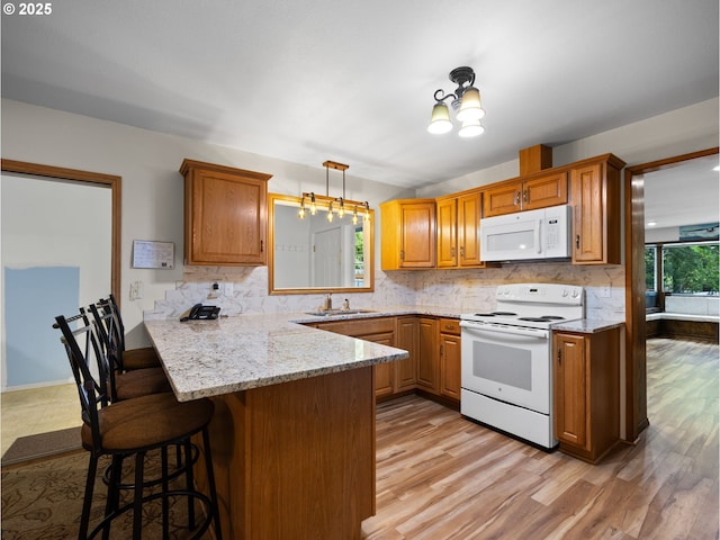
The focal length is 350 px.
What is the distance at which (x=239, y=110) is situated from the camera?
2490 millimetres

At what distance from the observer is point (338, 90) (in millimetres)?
2227

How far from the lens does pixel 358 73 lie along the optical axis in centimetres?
204

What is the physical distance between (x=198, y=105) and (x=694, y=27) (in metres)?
2.79

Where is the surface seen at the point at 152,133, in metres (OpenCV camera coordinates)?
(-1.67, -1.10, 2.83)

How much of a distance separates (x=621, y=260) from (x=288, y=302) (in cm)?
288

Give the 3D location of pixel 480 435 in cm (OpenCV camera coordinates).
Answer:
(95, 130, 276)

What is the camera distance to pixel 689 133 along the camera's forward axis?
8.02ft

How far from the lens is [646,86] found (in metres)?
2.17

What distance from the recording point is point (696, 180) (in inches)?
169

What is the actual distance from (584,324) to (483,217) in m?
1.31

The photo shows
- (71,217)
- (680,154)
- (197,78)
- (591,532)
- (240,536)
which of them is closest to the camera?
(240,536)

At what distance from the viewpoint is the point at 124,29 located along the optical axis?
5.51 ft

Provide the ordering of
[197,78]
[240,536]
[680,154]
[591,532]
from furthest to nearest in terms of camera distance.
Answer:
[680,154]
[197,78]
[591,532]
[240,536]

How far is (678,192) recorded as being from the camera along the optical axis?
4855 mm

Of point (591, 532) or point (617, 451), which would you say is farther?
point (617, 451)

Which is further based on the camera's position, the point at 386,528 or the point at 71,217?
the point at 71,217

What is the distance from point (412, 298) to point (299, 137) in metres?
2.44

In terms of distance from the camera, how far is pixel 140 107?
243cm

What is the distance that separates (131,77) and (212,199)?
956mm

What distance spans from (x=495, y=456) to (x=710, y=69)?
106 inches

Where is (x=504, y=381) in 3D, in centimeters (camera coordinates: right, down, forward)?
(114, 88, 277)

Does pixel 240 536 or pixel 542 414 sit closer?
pixel 240 536
